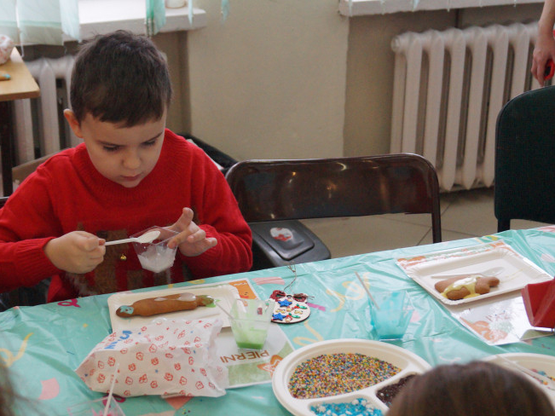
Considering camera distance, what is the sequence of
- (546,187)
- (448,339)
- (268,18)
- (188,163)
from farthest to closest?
1. (268,18)
2. (546,187)
3. (188,163)
4. (448,339)

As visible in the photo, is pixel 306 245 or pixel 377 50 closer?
pixel 306 245

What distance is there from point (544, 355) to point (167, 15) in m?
1.90

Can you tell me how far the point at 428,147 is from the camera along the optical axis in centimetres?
319

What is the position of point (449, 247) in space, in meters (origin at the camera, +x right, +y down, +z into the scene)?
(0.34, 0.08, 1.49)

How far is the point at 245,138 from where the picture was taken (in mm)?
2924

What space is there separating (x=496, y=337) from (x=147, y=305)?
0.56 metres

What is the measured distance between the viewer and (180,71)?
282 centimetres

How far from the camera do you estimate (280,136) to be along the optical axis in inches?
117

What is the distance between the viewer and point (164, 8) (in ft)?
8.25

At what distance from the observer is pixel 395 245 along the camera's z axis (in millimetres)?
3062

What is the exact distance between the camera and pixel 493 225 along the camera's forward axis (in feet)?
10.6

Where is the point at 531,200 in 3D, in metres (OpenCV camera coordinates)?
(0.67, -0.02, 2.00)

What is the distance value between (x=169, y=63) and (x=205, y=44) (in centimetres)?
16

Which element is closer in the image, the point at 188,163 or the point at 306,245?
the point at 188,163

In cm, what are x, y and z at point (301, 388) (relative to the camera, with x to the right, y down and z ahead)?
(3, 25, 104)

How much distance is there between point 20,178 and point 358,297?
1488mm

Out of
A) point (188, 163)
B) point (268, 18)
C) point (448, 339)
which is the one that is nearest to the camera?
point (448, 339)

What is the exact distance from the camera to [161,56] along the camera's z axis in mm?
1451

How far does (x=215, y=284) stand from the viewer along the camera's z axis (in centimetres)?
133

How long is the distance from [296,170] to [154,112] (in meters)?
0.47

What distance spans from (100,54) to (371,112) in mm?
1986

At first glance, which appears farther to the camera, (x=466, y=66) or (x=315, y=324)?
(x=466, y=66)
